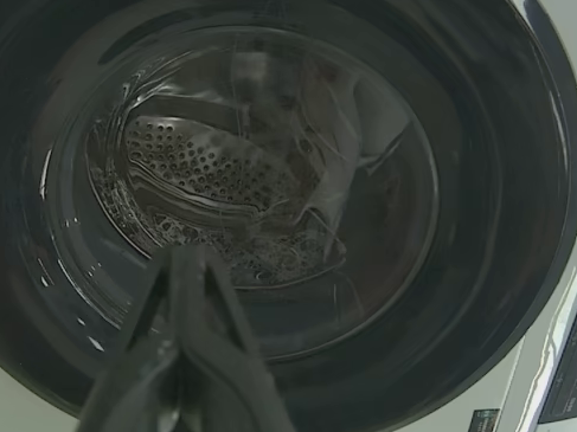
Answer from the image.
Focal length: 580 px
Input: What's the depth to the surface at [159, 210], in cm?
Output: It's 49 centimeters away.
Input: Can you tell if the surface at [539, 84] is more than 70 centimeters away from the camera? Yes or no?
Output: no
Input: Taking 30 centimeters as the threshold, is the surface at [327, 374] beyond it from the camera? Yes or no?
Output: yes
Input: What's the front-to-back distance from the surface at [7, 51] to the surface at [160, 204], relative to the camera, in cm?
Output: The surface at [160, 204] is 14 centimeters farther back.
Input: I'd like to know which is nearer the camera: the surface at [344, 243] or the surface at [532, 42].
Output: The surface at [532, 42] is nearer.
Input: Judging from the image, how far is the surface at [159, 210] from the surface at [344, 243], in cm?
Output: They're about 16 centimeters apart.
